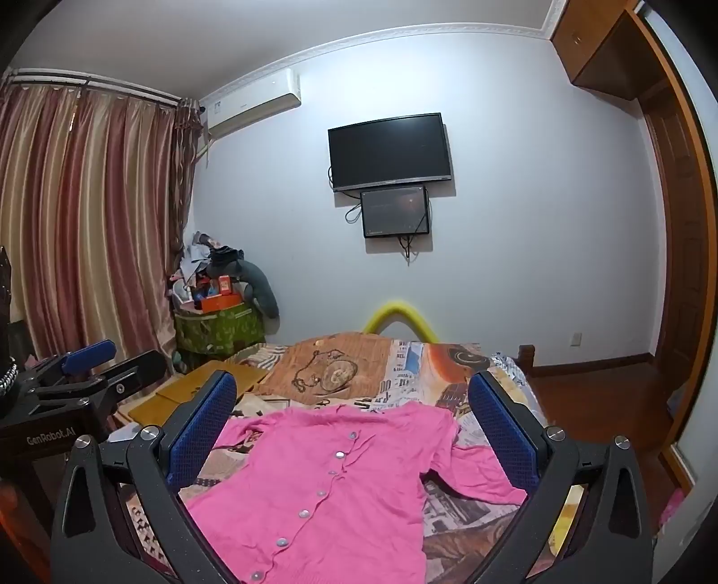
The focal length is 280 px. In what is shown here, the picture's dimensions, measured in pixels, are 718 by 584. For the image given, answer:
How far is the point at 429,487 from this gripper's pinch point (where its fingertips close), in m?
0.351

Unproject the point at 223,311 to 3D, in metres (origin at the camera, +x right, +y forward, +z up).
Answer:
(-0.790, 1.597, -0.078)

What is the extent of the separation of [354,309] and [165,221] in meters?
1.597

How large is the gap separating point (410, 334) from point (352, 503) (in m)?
1.448

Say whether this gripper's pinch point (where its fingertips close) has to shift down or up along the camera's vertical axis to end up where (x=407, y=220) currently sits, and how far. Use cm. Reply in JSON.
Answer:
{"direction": "up", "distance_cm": 47.9}

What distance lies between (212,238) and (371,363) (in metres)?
1.793

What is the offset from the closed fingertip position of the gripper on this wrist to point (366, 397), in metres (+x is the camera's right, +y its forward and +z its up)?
(0.041, 0.558, -0.222)

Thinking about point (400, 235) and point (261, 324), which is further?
point (261, 324)

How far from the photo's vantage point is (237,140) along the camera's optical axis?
1808 millimetres

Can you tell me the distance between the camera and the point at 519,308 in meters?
1.478

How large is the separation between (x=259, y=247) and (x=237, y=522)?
6.098ft

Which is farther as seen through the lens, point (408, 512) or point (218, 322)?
point (218, 322)

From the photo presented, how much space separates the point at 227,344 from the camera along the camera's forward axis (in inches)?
63.60

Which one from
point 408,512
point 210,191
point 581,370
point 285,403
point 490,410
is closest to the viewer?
point 490,410

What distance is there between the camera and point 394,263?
5.440 ft

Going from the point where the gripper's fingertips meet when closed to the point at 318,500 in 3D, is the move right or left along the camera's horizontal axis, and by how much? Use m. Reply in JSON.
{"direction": "left", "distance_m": 0.044}

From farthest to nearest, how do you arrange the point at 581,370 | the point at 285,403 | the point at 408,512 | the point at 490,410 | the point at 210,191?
the point at 210,191 > the point at 581,370 > the point at 285,403 > the point at 408,512 > the point at 490,410

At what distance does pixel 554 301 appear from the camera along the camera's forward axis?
139.4 cm

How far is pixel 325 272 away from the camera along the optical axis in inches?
70.82

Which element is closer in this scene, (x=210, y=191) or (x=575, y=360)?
(x=575, y=360)

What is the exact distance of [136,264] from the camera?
56.50 inches

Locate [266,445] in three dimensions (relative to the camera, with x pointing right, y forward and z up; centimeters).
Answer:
(-16.0, 45.9, -28.2)

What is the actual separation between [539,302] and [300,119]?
2.003 m

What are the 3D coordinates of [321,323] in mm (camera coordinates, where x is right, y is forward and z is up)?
(-194, 1880, -169)

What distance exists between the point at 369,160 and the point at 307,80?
2.903ft

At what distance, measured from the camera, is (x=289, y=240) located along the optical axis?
1.828 m

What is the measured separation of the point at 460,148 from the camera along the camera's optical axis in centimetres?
138.6
